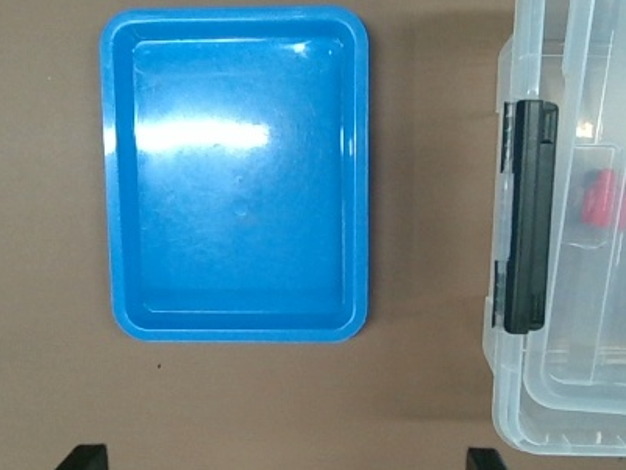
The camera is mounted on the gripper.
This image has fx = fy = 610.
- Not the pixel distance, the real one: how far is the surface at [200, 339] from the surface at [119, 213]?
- The estimated distance from the surface at [119, 213] to the surface at [200, 339] is 15.4 centimetres.
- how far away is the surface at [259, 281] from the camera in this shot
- The distance from the camera to the surface at [259, 281] comes out to 64.7 centimetres.
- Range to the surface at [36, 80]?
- From where the picture was taken, the surface at [36, 80] is about 63.5 centimetres away.
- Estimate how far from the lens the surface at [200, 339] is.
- Measured from the camera, the surface at [200, 339] is 63.0 centimetres away.
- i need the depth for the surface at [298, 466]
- The estimated depth of the surface at [298, 466] from the camera is 66.8 centimetres.
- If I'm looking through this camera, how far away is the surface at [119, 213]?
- From the viewpoint of this photo, the surface at [119, 213] is 62.3 centimetres away.
